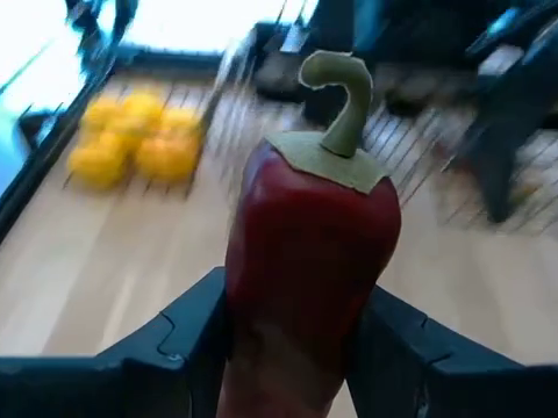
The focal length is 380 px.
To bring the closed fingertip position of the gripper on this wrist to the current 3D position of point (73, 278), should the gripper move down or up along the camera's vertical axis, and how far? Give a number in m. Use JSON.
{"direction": "down", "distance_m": 0.049}

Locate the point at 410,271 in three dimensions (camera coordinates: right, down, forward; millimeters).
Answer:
(134, 64, 397)

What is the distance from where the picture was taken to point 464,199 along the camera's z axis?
47.1cm

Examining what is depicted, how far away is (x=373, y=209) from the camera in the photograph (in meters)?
0.07

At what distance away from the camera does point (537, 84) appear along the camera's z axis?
0.19 m

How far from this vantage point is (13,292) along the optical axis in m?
0.34

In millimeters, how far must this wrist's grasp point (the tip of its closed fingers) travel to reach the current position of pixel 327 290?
33

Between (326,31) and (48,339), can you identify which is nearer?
(326,31)

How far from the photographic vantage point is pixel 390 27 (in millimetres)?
204

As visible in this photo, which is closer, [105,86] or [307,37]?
[307,37]

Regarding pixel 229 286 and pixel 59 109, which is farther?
pixel 59 109

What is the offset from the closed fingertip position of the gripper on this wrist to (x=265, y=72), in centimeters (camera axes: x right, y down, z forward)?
(-0.9, -10.0, 11.0)

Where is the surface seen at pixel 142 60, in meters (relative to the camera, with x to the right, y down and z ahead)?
(-0.228, -0.247, 0.609)

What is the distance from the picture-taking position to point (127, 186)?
0.44m

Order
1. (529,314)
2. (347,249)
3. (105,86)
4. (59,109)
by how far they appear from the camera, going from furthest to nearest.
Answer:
(105,86) > (59,109) > (529,314) > (347,249)

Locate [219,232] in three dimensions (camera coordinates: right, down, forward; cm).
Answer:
(-6.6, 2.6, 40.9)

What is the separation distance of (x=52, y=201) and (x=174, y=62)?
1.036 ft

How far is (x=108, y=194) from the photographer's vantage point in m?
0.43

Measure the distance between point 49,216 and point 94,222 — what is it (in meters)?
0.05

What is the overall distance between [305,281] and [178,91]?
1.845 feet

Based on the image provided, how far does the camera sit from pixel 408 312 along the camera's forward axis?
0.08 meters

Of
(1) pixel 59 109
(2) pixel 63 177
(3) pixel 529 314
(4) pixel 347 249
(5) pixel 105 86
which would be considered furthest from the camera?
(5) pixel 105 86

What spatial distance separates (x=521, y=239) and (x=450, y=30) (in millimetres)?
317

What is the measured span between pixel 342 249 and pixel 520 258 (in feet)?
1.40

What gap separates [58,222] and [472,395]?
44.0 cm

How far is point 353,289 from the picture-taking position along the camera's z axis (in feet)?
0.26

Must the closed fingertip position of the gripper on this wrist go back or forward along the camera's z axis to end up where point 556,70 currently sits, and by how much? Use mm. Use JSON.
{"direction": "forward", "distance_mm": 75}
